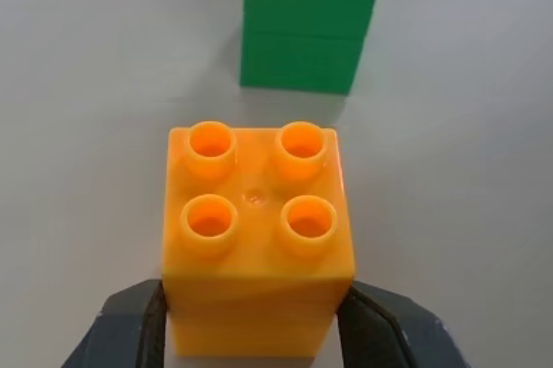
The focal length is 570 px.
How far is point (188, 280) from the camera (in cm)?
9.3
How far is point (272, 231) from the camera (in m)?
0.094
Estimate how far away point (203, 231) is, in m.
0.096
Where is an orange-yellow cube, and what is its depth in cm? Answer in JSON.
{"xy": [260, 233], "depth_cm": 9.4}
